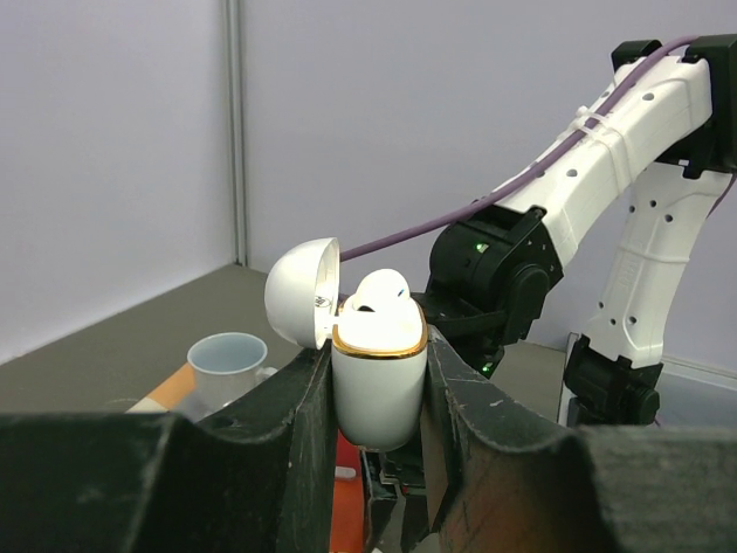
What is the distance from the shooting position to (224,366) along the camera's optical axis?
54.4cm

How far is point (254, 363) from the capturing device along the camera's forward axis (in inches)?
21.03

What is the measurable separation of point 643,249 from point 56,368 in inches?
28.71

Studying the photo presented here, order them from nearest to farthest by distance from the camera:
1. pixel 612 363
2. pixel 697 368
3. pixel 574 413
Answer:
1. pixel 612 363
2. pixel 574 413
3. pixel 697 368

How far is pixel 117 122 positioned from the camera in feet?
2.414

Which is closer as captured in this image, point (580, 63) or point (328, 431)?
point (328, 431)

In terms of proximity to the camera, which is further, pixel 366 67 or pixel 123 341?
pixel 366 67

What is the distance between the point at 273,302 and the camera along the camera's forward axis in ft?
0.340

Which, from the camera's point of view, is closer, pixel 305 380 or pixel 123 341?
pixel 305 380

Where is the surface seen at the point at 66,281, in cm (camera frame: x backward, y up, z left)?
(-71.4, -0.7, 47.2)

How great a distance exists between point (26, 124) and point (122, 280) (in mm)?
284

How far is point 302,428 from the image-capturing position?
3.11 inches

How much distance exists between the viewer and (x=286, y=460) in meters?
0.067

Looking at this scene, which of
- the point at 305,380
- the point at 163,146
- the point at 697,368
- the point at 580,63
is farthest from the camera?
the point at 163,146

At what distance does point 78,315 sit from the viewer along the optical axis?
0.741 m

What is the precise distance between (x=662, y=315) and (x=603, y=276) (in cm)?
34.7

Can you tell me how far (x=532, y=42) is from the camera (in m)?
0.691

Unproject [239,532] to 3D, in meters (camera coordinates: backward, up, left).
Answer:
(-0.056, -0.032, 0.016)

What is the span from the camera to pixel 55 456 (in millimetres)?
33

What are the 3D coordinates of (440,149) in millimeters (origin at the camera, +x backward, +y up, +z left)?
(-804, 225, -127)

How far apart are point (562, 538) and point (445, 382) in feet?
0.190

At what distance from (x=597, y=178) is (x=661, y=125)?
70 millimetres

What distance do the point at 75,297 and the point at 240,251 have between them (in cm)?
38.2
